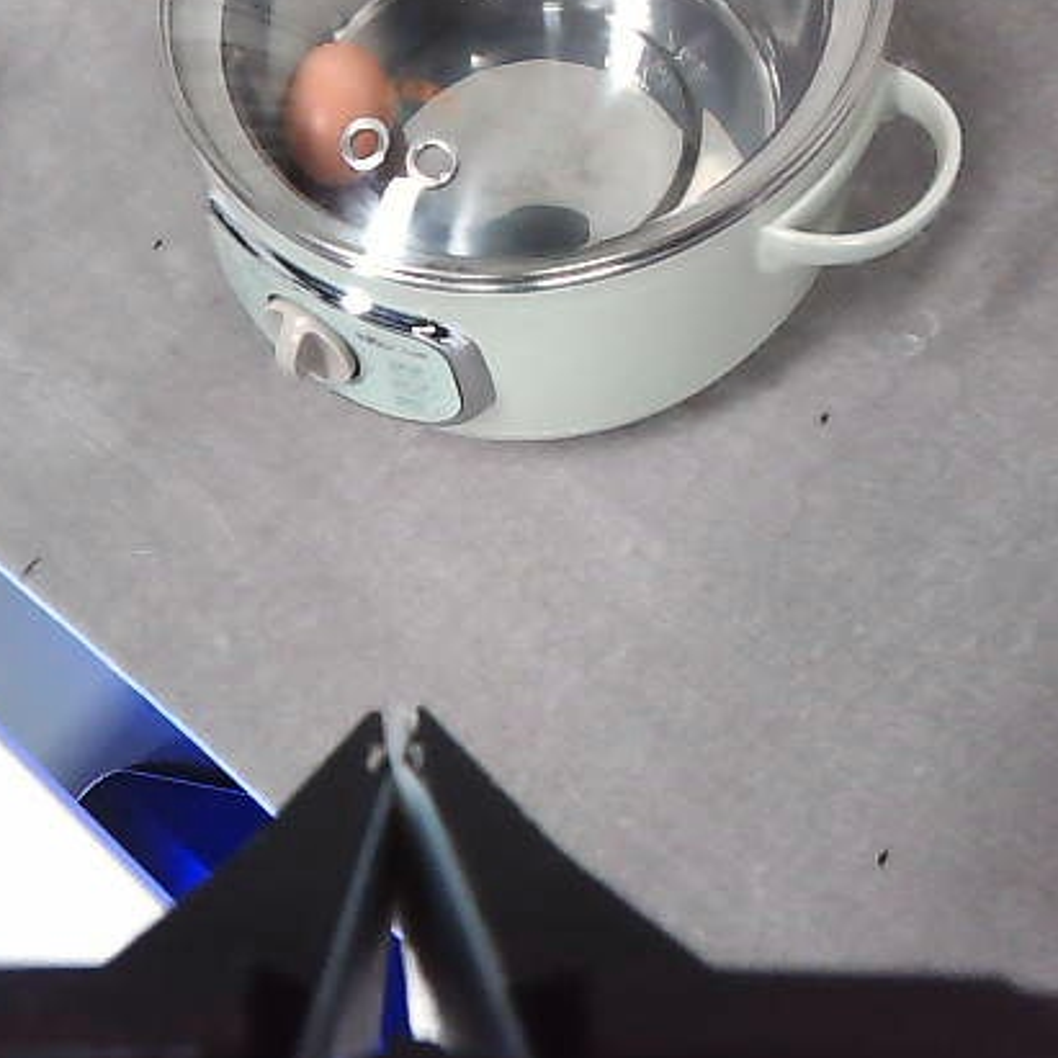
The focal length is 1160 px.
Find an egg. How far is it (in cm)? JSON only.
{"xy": [341, 83], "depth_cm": 43.6}
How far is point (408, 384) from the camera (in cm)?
40.2
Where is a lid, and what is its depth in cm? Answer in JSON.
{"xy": [449, 114], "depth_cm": 49.7}
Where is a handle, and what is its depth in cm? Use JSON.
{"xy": [907, 96], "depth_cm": 36.5}
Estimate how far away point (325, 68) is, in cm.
44.2
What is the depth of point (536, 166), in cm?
47.5
